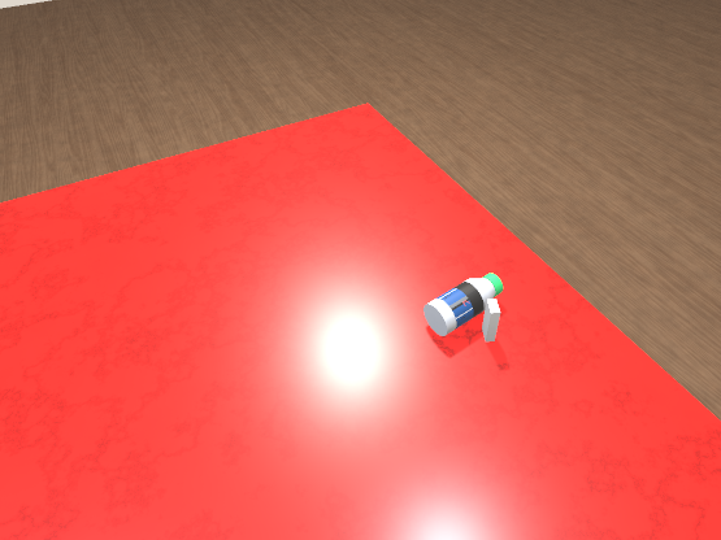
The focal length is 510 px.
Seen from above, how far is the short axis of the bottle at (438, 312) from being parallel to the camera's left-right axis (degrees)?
about 59 deg

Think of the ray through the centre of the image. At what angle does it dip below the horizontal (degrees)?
about 45 deg

